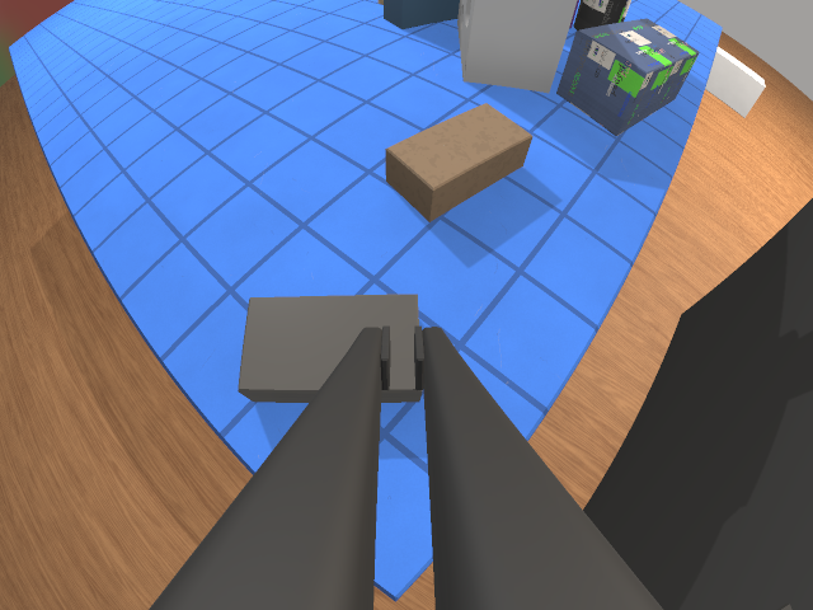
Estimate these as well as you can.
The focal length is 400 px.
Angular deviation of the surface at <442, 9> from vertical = 0°
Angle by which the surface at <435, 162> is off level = 0°
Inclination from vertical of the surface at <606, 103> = 0°
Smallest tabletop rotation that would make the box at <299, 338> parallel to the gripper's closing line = 1°
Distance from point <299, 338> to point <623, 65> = 9 in
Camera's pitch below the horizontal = 64°
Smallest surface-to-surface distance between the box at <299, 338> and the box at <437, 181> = 2 in
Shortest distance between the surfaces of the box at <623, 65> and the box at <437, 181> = 3 in
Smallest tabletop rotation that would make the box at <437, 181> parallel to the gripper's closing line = 38°
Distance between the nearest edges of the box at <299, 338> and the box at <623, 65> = 7 in
